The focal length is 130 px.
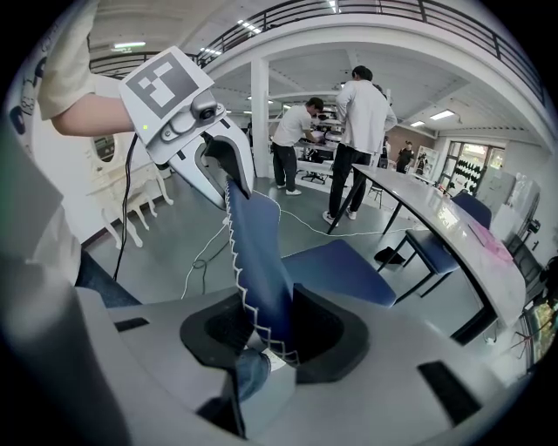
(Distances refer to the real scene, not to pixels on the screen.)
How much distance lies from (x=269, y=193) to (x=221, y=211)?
84.5cm

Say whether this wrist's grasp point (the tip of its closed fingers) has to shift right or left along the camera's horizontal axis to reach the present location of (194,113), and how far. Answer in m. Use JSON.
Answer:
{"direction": "left", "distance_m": 0.084}

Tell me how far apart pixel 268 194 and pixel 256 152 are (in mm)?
1117

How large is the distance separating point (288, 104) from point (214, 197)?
3235 millimetres

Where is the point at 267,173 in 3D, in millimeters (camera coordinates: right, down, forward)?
(-274, -1045, 2844)

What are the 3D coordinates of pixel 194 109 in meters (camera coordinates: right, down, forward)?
(-0.089, -0.117, 0.099)

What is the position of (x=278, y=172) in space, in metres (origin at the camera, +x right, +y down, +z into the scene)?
(-0.016, -0.836, 2.235)

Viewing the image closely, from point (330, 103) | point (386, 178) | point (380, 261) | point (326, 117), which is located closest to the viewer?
point (386, 178)

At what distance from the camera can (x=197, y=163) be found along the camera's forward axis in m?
0.14

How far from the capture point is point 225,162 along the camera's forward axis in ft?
0.64

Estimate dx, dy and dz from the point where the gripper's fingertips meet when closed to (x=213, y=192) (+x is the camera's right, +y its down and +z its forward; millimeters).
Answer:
(-79, -90, 52)

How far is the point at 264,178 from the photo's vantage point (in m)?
2.80

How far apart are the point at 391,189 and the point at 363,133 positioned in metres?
0.95

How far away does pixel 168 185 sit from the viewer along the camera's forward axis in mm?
2657

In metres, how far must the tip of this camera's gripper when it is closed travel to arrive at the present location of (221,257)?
1.15

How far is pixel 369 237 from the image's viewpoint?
4.384 feet

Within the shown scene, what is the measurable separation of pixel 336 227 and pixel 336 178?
1.872 ft

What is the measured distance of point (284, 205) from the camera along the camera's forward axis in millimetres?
1871

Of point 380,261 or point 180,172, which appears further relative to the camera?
point 380,261

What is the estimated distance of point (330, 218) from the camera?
1.58 meters

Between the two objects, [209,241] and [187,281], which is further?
[209,241]

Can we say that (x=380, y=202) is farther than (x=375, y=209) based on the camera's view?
Yes

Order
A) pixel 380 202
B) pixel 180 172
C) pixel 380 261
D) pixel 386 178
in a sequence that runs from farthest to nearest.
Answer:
1. pixel 380 202
2. pixel 380 261
3. pixel 386 178
4. pixel 180 172

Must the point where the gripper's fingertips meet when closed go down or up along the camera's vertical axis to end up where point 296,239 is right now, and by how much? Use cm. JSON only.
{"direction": "down", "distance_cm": 13.9}

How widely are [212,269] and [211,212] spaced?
936 mm

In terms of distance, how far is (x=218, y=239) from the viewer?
4.181 feet

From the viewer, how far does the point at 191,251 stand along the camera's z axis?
1127 mm
